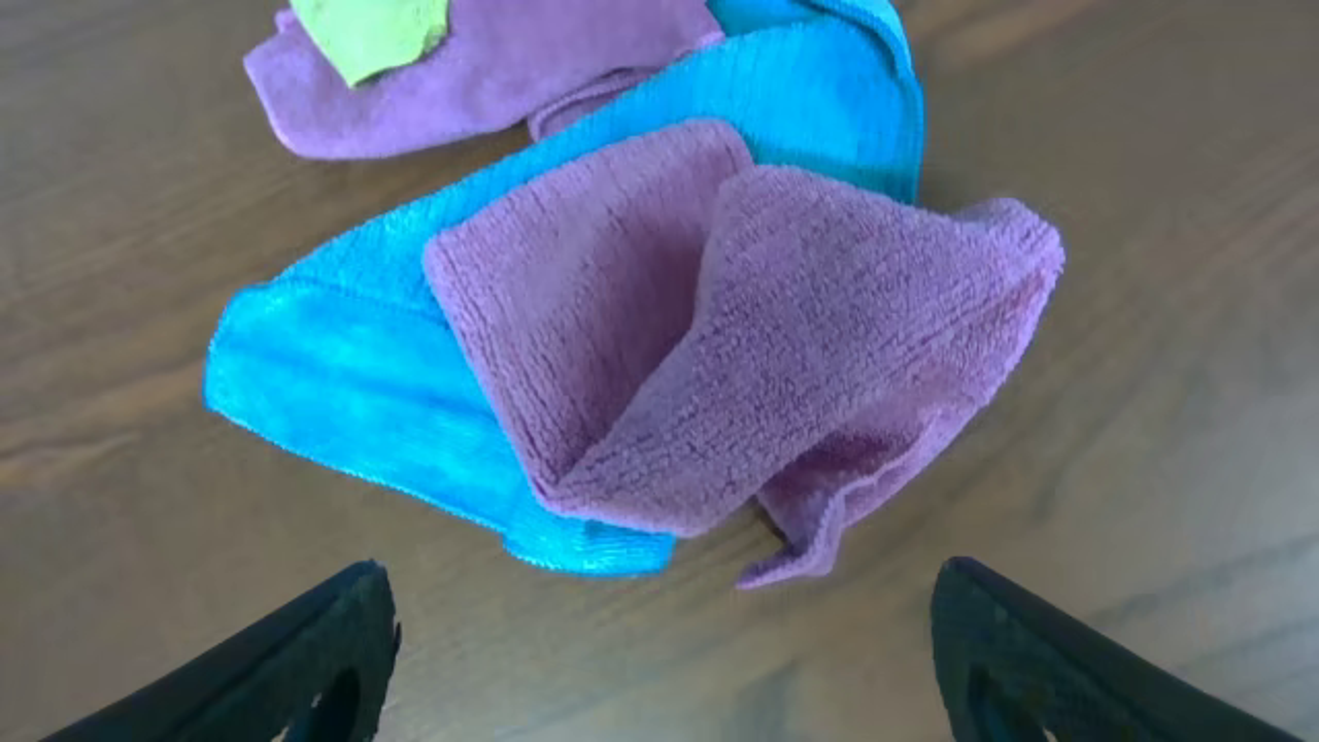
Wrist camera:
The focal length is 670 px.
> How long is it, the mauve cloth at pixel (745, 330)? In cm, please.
19.7 centimetres
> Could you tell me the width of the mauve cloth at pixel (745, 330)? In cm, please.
10.6 centimetres
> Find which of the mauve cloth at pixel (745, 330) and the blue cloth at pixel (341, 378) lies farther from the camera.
the blue cloth
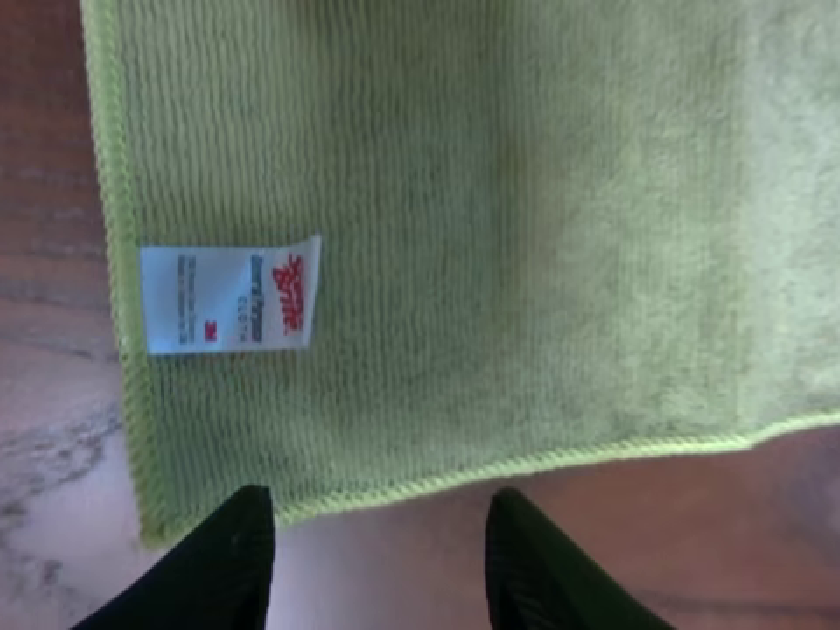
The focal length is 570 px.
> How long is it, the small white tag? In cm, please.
3.3 centimetres
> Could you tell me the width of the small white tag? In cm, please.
2.0 centimetres
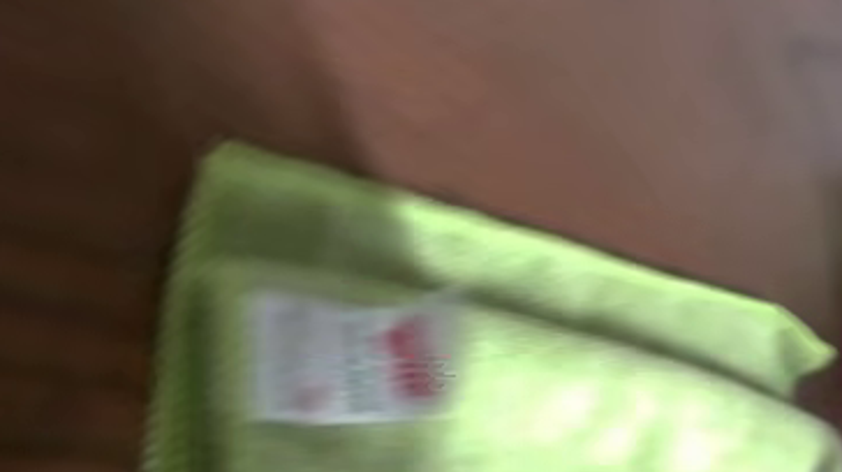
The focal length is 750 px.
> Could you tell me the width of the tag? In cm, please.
2.1 centimetres
